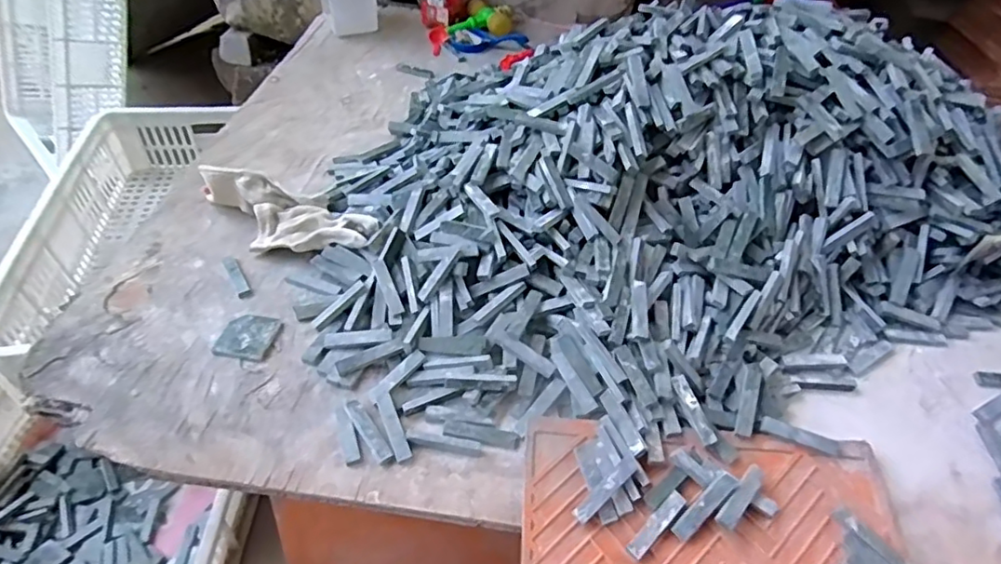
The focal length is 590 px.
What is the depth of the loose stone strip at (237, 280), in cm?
63.8
